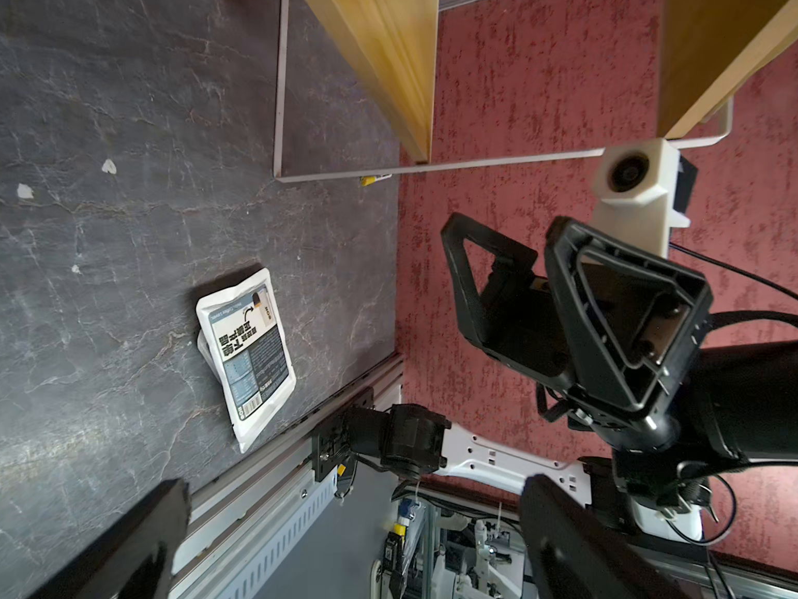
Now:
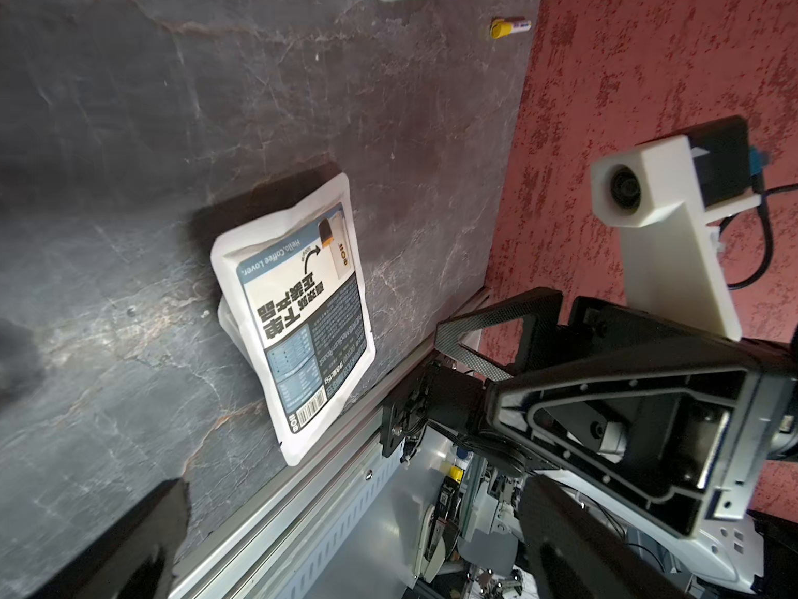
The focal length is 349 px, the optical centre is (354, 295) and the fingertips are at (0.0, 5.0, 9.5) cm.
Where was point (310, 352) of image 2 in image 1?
[249, 368]
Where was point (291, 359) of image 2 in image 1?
[238, 370]
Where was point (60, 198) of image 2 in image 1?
[134, 282]
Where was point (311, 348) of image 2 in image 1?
[250, 366]
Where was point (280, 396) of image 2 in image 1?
[232, 393]
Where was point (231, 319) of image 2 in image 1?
[204, 343]
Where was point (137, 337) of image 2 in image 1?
[156, 351]
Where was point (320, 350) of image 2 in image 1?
[256, 368]
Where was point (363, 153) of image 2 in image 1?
[278, 257]
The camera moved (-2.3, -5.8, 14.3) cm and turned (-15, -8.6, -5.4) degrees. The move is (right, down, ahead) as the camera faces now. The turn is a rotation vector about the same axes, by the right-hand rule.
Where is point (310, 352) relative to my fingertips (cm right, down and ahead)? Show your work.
In image 1: (249, 368)
Lens distortion: small
Corrected for the turn = (249, 368) rotated by (15, 8.6, 5.4) degrees = (304, 267)
Disparity in y = 267 - 352 = -85 px
Pixels from centre = 267 - 295 = -28 px
Depth = (focal length × move down - pixels from centre × move ahead) / disparity = (349 × (-5.8) - (-28) × 14.3) / (-85) = (-2024.2 - (-400.4)) / (-85) = -1623.8 / (-85) = 19.1 cm
Right of the camera ≈ -2.4 cm
Down from the camera ≈ 2.9 cm
Offset = (right, down, depth) - fingertips = (-2.4, 2.9, 19.1) - (0.0, 5.0, 9.5) = (-2.4, -2.1, 9.6) cm
Between the fingers? no
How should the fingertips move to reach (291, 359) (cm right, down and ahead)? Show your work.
In image 1: (238, 370)
Lens distortion: small
Corrected for the turn = (238, 370) rotated by (15, 8.6, 5.4) degrees = (294, 268)
Disparity in y = 268 - 359 = -91 px
Pixels from centre = 268 - 295 = -27 px
Depth = (focal length × move down - pixels from centre × move ahead) / disparity = (349 × (-5.8) - (-27) × 14.3) / (-91) = (-2024.2 - (-386.1)) / (-91) = -1638.1 / (-91) = 18.0 cm
Right of the camera ≈ -3.2 cm
Down from the camera ≈ 3.0 cm
Offset = (right, down, depth) - fingertips = (-3.2, 3.0, 18.0) - (0.0, 5.0, 9.5) = (-3.2, -2.0, 8.5) cm
Between the fingers? no
